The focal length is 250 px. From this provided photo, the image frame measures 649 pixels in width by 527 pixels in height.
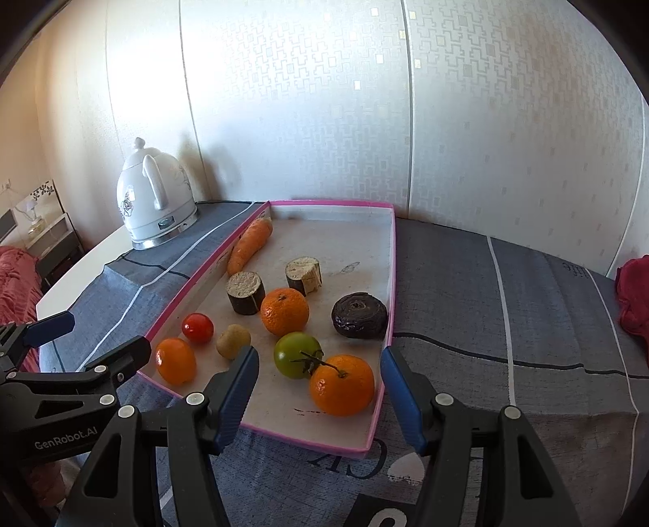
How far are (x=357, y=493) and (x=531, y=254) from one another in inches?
13.89

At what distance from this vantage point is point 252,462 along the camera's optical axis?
12.4 cm

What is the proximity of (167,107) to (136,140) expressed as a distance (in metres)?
0.126

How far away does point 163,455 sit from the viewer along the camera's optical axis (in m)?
0.119

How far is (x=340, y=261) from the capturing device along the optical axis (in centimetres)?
27.2

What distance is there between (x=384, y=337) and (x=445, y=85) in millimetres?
293

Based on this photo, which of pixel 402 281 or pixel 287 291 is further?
pixel 402 281

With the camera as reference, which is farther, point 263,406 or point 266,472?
point 263,406

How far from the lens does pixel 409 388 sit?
0.080 meters

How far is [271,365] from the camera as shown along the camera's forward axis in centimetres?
18.0

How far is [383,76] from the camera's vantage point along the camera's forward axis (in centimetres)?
22.1

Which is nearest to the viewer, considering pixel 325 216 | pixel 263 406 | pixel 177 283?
pixel 263 406

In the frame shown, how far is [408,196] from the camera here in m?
0.317

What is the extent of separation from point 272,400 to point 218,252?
0.577 ft

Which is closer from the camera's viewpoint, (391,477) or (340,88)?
(391,477)

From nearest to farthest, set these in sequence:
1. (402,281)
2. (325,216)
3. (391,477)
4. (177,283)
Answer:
(391,477) < (402,281) < (177,283) < (325,216)

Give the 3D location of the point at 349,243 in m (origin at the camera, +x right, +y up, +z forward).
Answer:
(0.037, 0.048, 0.298)

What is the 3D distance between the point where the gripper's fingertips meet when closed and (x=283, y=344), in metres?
0.041

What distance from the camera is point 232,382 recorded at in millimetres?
82

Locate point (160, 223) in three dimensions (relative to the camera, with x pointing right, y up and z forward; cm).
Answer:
(-26.7, 10.0, 35.1)

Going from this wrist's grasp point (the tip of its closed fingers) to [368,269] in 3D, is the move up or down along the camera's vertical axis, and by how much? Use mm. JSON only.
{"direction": "up", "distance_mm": 51}

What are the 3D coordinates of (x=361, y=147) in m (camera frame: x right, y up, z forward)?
(0.057, 0.184, 0.299)

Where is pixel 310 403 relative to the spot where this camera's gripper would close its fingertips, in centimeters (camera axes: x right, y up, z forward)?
(-0.7, -4.4, 2.6)

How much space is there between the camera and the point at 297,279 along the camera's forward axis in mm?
221

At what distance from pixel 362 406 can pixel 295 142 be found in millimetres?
350

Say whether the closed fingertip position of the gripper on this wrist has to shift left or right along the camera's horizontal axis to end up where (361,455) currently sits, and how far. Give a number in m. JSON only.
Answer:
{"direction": "right", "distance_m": 0.021}

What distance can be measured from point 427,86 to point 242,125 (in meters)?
0.289
